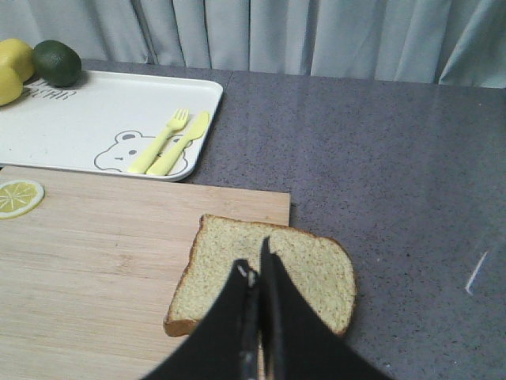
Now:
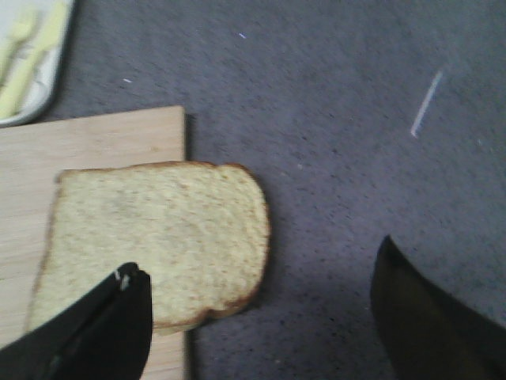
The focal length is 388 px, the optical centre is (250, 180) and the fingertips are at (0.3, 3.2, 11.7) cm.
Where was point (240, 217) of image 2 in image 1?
[333, 277]
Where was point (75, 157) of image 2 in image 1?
[209, 210]
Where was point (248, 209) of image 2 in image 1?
[340, 273]
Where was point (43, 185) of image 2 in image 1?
[184, 223]
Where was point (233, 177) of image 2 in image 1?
[329, 248]
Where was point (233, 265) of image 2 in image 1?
[326, 309]
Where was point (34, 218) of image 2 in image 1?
[175, 243]
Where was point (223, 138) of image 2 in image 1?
[316, 225]
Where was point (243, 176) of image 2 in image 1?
[337, 248]
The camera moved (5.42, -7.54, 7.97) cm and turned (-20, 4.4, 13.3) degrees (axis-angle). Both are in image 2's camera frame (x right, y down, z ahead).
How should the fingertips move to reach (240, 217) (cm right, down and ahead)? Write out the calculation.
Same point in image 1: (333, 277)
Lens distortion: small
Without the rotation = (333, 277) rotated by (20, -4.4, -13.3) degrees = (305, 123)
Parallax in y = 123 − 217 = -94 px
Pixels from centre = 123 − 180 = -57 px
Depth = (focal length × move down − pixels from centre × move ahead) ÷ parallax = (388 × (-7.54) − (-57) × 7.97) ÷ (-94) = (-2925.52 − (-454.29)) ÷ (-94) = -2471.23 ÷ (-94) = 26.3 cm
Right of the camera = (x − centre x) × depth ÷ focal length = (240 − 250) × 26.3 ÷ 388 = -0.7 cm
Down from the camera = (y − centre y) × depth ÷ focal length = (217 − 180) × 26.3 ÷ 388 = 2.5 cm
From the fingertips = (right, down, depth) − fingertips = (-0.7, 2.5, 26.3) − (0.3, 3.2, 11.7) = (-1.0, -0.7, 14.6) cm
If I closed now, would that point be between the fingertips? no
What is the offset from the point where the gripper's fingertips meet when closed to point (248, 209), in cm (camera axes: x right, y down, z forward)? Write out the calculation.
Same point in image 1: (340, 273)
Lens distortion: small
Without the rotation = (340, 273) rotated by (20, -4.4, -13.3) degrees = (311, 117)
Parallax in y = 117 − 209 = -92 px
Pixels from centre = 117 − 180 = -63 px
Depth = (focal length × move down − pixels from centre × move ahead) ÷ parallax = (388 × (-7.54) − (-63) × 7.97) ÷ (-92) = (-2925.52 − (-502.11)) ÷ (-92) = -2423.41 ÷ (-92) = 26.3 cm
Right of the camera = (x − centre x) × depth ÷ focal length = (248 − 250) × 26.3 ÷ 388 = -0.1 cm
Down from the camera = (y − centre y) × depth ÷ focal length = (209 − 180) × 26.3 ÷ 388 = 2.0 cm
From the fingertips = (right, down, depth) − fingertips = (-0.1, 2.0, 26.3) − (0.3, 3.2, 11.7) = (-0.4, -1.2, 14.6) cm
If I closed now, would that point be between the fingertips? no
